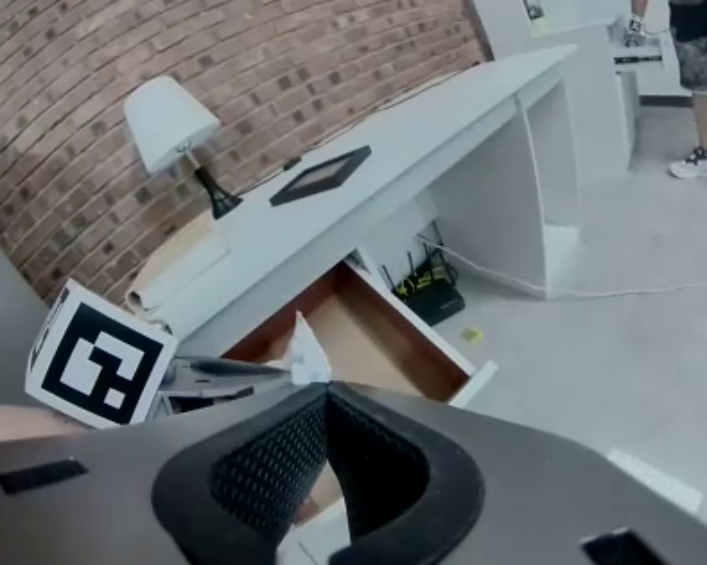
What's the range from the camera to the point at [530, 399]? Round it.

~69 cm.

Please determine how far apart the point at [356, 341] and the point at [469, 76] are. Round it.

~81 cm.

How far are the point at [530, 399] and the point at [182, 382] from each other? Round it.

~86 cm.

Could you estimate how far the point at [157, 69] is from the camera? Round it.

~50 cm.

